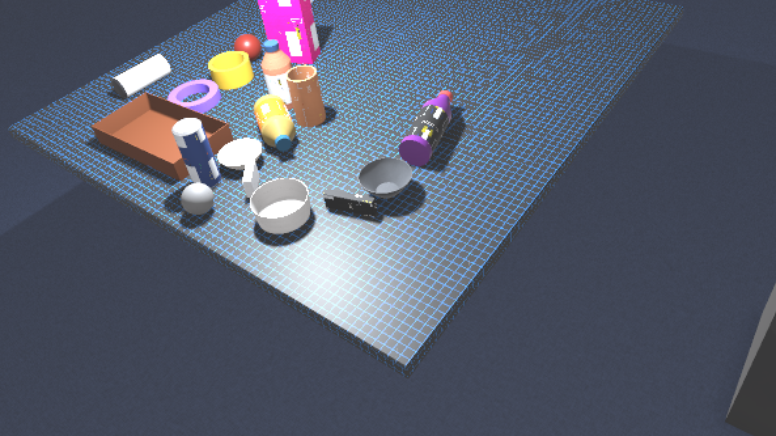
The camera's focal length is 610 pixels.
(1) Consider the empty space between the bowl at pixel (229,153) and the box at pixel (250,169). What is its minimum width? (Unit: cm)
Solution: 0.8
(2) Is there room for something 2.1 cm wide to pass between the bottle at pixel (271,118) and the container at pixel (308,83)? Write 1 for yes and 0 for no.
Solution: 0
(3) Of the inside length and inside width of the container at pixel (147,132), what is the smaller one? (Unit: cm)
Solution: 14.0
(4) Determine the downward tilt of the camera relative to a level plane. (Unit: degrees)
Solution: 44
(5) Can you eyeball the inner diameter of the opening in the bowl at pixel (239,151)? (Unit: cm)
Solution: 8.3
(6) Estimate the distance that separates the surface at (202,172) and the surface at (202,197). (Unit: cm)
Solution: 7.2
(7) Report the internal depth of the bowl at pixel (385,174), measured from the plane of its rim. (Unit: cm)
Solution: 3.6
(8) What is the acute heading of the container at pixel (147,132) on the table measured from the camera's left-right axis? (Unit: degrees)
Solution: 35
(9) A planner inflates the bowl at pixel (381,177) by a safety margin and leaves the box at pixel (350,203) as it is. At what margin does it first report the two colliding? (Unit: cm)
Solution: 0.7
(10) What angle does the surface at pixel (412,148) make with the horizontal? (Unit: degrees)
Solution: 89
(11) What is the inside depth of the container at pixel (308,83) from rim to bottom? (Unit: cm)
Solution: 10.9
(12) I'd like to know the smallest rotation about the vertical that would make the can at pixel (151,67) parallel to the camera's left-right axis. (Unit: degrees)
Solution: 52
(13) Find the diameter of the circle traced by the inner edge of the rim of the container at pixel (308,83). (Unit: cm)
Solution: 5.6
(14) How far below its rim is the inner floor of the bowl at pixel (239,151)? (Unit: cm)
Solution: 2.5
